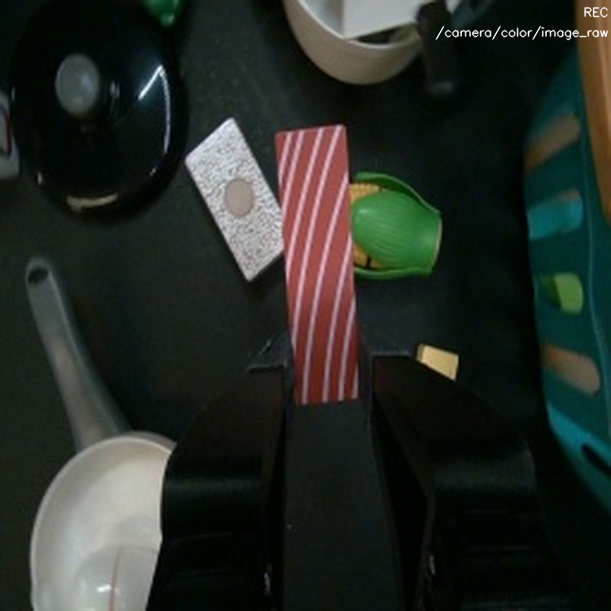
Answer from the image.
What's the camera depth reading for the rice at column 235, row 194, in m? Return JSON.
{"answer_m": 0.228}
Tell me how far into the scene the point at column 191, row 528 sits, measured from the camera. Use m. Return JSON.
{"answer_m": 0.070}
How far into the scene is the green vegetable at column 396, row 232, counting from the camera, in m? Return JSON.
{"answer_m": 0.217}
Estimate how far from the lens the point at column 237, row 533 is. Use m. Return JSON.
{"answer_m": 0.071}
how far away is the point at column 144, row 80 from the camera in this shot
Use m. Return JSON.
{"answer_m": 0.226}
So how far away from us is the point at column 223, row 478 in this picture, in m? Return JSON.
{"answer_m": 0.072}
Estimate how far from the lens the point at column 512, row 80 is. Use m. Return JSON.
{"answer_m": 0.256}
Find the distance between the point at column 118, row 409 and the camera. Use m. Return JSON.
{"answer_m": 0.226}
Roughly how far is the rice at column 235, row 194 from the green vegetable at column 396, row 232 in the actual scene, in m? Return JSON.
{"answer_m": 0.098}
